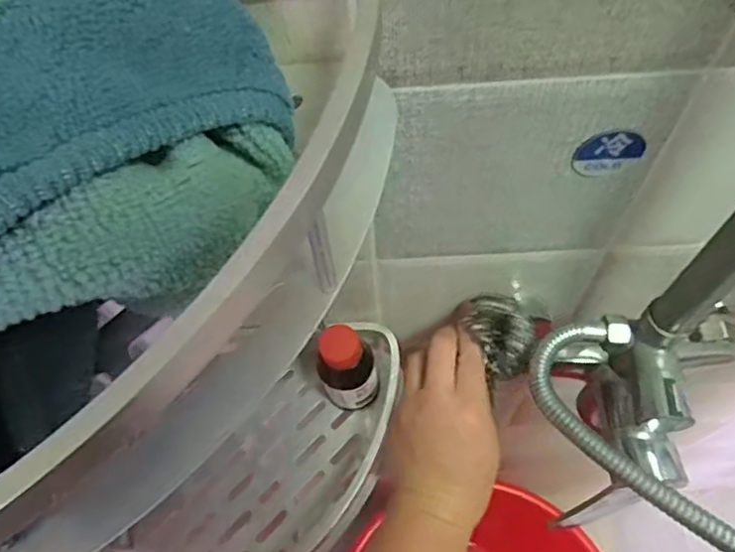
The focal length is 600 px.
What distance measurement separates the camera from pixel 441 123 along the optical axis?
0.281 metres

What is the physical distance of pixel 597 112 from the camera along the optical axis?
0.914 ft

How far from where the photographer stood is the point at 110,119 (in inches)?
5.79

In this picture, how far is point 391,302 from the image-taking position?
18.29 inches

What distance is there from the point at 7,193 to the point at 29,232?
1.0cm

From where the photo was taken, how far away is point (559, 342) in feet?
1.245

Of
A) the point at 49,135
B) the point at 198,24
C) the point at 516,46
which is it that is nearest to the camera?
the point at 49,135

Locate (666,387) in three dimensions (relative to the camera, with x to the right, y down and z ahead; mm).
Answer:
(176, 66, 355)

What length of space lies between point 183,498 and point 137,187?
37.9cm

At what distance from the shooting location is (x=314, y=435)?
48.2 cm

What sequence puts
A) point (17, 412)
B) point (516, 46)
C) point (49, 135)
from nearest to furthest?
1. point (49, 135)
2. point (17, 412)
3. point (516, 46)

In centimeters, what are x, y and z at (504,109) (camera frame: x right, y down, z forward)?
(6.3, -7.6, 27.6)

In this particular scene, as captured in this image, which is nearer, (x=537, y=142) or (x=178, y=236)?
(x=178, y=236)

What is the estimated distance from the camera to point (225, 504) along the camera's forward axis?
1.510 feet

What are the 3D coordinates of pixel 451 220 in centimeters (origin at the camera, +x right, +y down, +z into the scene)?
(5.0, -3.2, 35.4)

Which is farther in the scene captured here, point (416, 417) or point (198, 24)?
point (416, 417)

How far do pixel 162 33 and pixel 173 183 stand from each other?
0.050m

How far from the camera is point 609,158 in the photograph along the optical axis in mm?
306

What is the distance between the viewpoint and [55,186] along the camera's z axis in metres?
0.130

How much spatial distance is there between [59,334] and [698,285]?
30.0 centimetres

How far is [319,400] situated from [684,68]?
0.353m

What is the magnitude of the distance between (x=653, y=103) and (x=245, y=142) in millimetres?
195

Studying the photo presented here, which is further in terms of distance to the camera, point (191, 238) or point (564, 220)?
point (564, 220)
